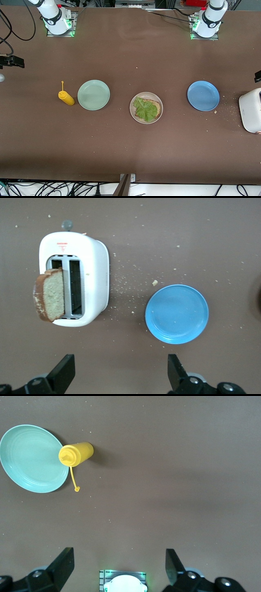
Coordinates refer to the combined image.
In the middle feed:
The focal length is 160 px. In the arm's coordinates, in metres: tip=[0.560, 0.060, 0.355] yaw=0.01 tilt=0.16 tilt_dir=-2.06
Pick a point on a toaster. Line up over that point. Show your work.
Toaster: at (94, 271)
Spot straight below the gripper: (137, 291)
Gap right in the picture ≈ -0.089 m
Gap up in the picture ≈ 0.077 m
Picture right, in the arm's axes = (cos(yaw), sin(yaw)) = (cos(0.01), sin(0.01)) = (1.000, 0.010)
Picture up, in the arm's axes = (-sin(yaw), cos(yaw)) = (-0.010, 1.000)
Move = gap right × picture right + gap up × picture up = -0.089 × (1.000, 0.010) + 0.077 × (-0.010, 1.000) = (-0.090, 0.076) m
New position = tip + move = (0.560, 0.060) + (-0.090, 0.076) = (0.470, 0.136) m
Length of the move = √((-0.090)² + 0.076²) = 0.118 m
Already lined up (within 0.02 m)? 0.118 ≥ 0.02, so no
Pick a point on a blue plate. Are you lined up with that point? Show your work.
Blue plate: at (177, 313)
Spot straight below the gripper: (137, 291)
Gap right in the picture ≈ 0.132 m
Gap up in the picture ≈ -0.072 m
Picture right, in the arm's axes = (cos(yaw), sin(yaw)) = (cos(0.01), sin(0.01)) = (1.000, 0.010)
Picture up, in the arm's axes = (-sin(yaw), cos(yaw)) = (-0.010, 1.000)
Move = gap right × picture right + gap up × picture up = 0.132 × (1.000, 0.010) + (-0.072) × (-0.010, 1.000) = (0.133, -0.071) m
New position = tip + move = (0.560, 0.060) + (0.133, -0.071) = (0.693, -0.011) m
Length of the move = √(0.133² + (-0.071)²) = 0.151 m
Lined up (within 0.02 m)? 0.151 ≥ 0.02, so no
